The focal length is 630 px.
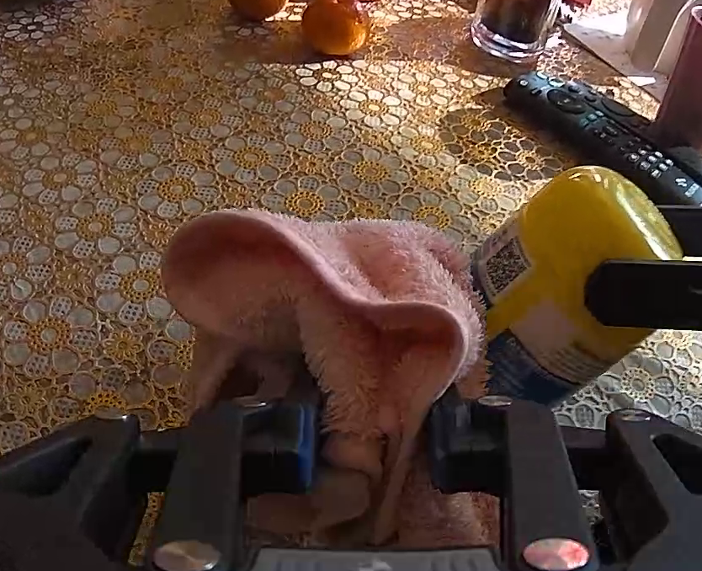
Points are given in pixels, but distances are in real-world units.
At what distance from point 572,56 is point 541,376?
41.4 cm

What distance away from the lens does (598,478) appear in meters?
0.091

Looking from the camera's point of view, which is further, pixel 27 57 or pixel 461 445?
pixel 27 57

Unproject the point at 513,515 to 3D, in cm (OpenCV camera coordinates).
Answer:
(1.9, 2.8, 7.0)

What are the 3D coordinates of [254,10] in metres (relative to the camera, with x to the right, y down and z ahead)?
(-0.075, -0.208, 0.445)

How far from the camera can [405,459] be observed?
0.384 feet

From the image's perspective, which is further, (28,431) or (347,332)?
(28,431)

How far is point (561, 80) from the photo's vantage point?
0.470 meters

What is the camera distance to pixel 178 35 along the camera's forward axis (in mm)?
423

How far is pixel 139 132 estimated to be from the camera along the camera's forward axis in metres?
0.343

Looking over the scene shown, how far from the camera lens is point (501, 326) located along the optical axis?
0.625ft

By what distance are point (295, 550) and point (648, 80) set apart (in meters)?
0.552

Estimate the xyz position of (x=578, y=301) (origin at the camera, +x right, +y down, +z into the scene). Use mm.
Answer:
(66, 6, 174)

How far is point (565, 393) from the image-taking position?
0.645ft

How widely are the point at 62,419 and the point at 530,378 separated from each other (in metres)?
0.173

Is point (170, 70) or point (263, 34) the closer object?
point (170, 70)

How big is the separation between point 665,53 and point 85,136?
45.7cm

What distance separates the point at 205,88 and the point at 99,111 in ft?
0.232

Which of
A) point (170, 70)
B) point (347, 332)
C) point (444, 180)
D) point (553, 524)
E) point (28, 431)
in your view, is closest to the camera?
point (553, 524)

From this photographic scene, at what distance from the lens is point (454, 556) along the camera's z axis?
2.51 inches

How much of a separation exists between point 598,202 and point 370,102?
0.816 ft

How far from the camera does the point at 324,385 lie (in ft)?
0.399

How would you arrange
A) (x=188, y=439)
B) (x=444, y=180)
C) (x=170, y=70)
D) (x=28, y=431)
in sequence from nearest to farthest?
(x=188, y=439) → (x=28, y=431) → (x=444, y=180) → (x=170, y=70)
